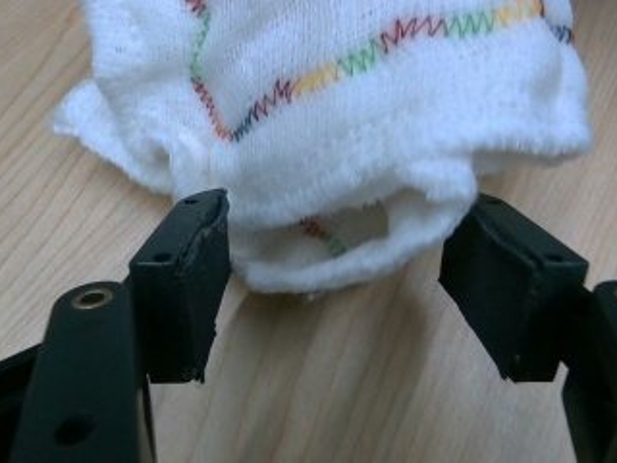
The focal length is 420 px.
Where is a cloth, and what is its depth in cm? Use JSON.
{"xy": [338, 108], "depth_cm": 8.5}
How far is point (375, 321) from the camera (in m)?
0.114
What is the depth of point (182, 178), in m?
0.102
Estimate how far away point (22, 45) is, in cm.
15.5
